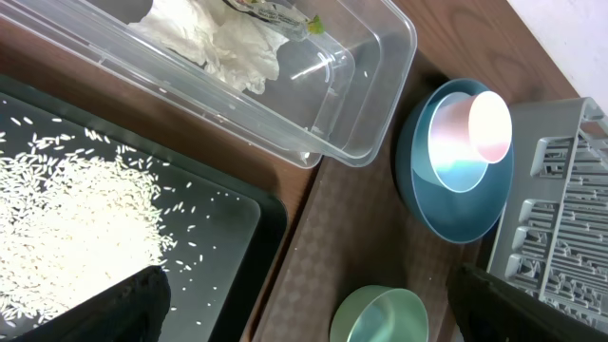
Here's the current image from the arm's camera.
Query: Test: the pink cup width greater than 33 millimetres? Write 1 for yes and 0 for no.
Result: 1
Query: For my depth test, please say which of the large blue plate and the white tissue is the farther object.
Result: large blue plate
